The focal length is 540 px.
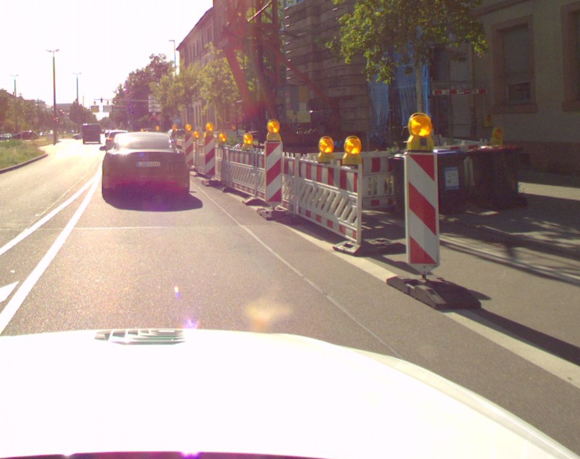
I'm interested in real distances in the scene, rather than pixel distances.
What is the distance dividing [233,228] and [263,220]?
3.05ft

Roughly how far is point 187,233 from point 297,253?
5.67 feet

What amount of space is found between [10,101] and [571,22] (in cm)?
4380

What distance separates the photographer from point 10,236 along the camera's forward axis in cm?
701

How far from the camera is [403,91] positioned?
1694 centimetres

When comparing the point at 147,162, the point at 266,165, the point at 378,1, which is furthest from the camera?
the point at 378,1

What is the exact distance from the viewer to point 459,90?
15823 mm

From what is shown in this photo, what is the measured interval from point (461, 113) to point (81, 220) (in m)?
12.7

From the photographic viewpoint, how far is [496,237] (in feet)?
28.3

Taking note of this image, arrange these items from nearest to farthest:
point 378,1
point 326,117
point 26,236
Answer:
point 26,236
point 378,1
point 326,117

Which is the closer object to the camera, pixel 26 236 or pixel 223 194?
pixel 26 236

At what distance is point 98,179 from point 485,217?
33.3ft

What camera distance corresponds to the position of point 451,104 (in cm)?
1792

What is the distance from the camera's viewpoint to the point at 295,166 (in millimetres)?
9237

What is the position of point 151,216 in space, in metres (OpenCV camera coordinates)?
(-2.39, -0.17, 9.21)

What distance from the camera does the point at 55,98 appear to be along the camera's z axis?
6527 cm

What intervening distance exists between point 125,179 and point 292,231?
156 inches

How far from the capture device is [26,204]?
32.6 ft

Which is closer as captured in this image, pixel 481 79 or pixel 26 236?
pixel 26 236

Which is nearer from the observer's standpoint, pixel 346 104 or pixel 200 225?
pixel 200 225

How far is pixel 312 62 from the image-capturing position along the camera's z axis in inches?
645

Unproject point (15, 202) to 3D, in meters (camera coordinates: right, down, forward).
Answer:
(-5.52, -0.40, 10.11)

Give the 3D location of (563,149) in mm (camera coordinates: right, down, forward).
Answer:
(5856, -1933, 14419)
